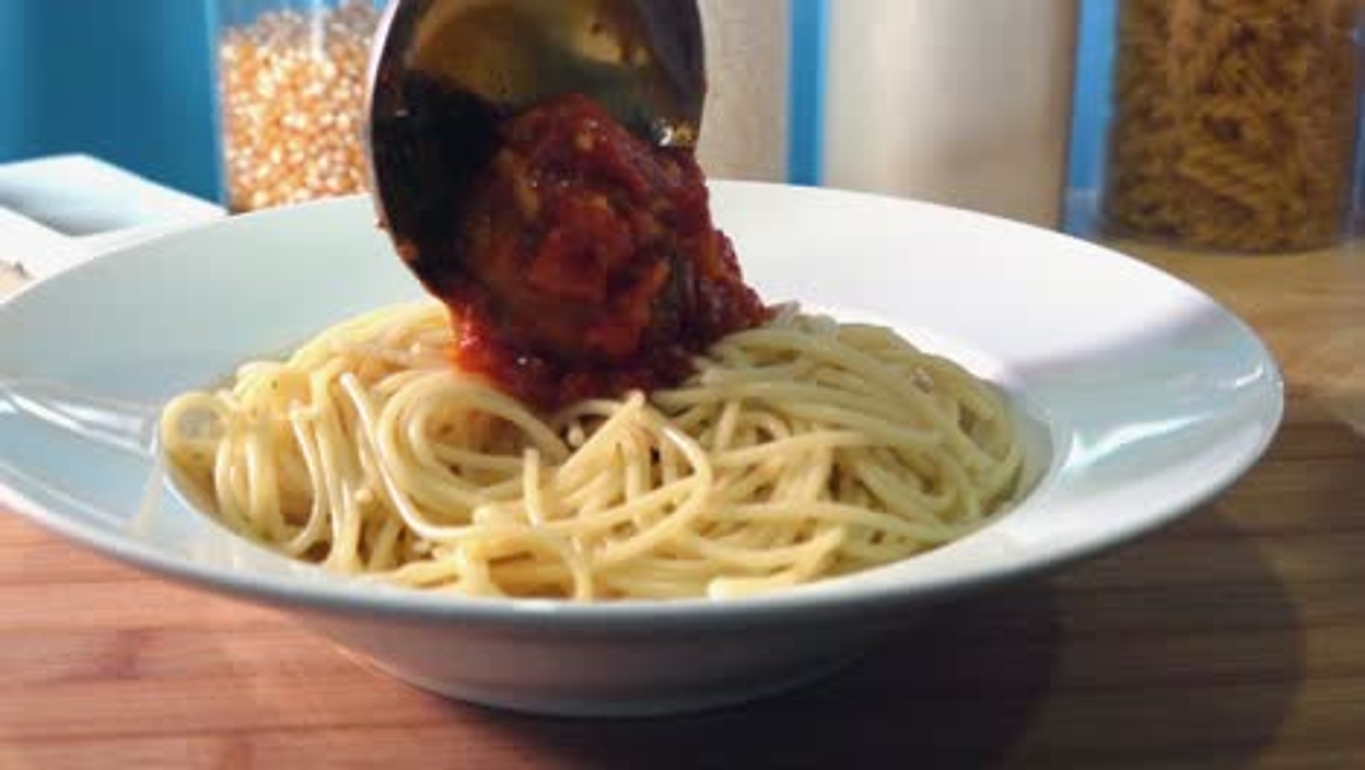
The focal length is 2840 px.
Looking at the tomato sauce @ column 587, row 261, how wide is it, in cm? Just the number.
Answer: 6.5
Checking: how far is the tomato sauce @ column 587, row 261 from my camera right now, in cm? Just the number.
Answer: 60.2
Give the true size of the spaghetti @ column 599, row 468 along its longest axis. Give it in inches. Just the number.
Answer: 7.3
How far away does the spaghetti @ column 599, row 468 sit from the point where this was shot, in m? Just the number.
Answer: 0.606
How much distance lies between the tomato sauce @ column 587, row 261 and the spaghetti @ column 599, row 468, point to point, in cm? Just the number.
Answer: 4.4
